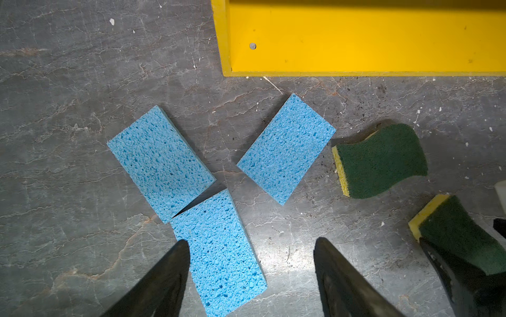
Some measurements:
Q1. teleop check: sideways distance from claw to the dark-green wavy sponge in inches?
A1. 6.7 inches to the right

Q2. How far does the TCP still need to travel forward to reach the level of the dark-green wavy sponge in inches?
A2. about 5.4 inches

